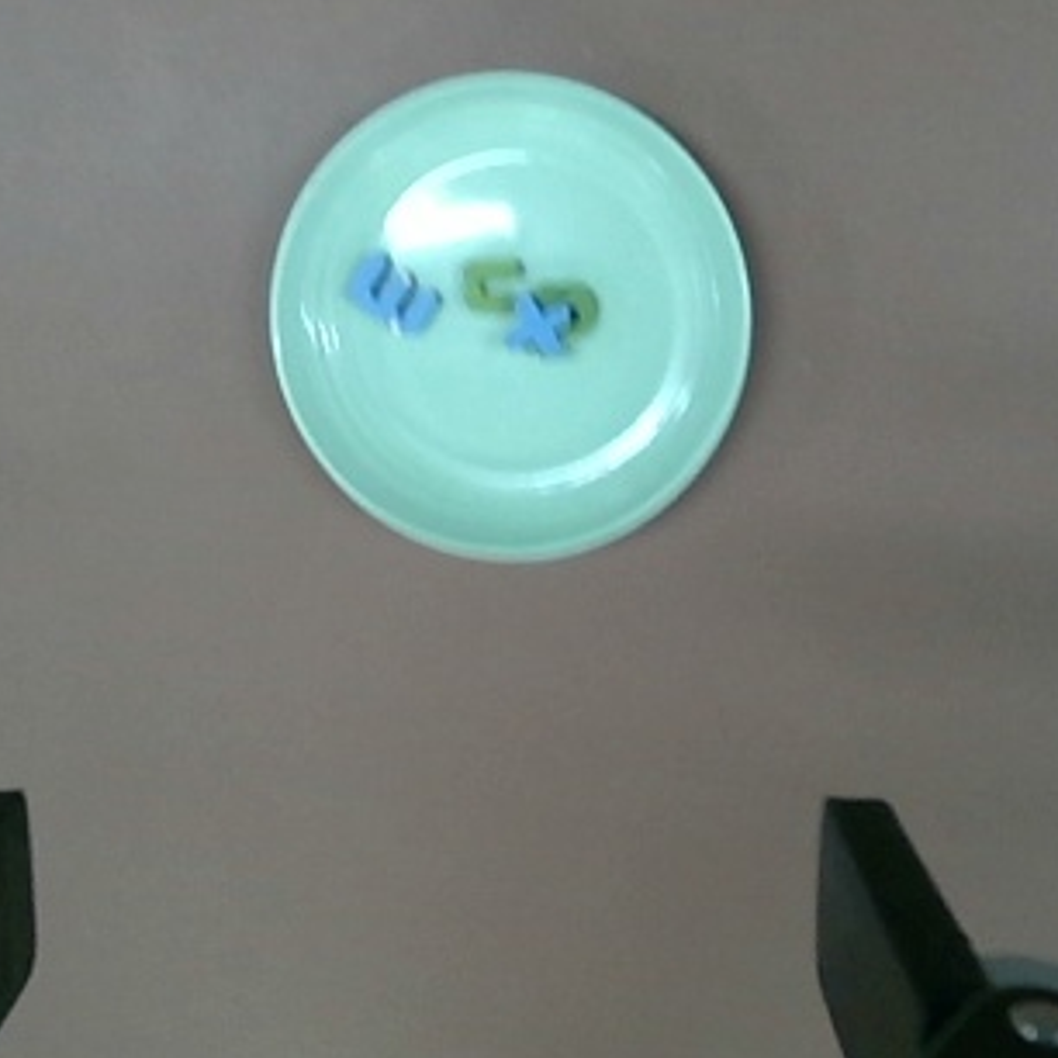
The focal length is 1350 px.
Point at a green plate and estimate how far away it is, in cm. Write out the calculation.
Position in the image: (499, 465)
Endpoints: (513, 74), (513, 561)
Span in pixels = 561 - 74 = 487 px
True span ≈ 20.3 cm
Distance = focal length · true span / span in pixels = 1350 · 20.3 / 487 = 56.3 cm
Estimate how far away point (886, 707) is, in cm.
57.6
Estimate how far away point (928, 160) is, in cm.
55.2
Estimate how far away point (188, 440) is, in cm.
60.3
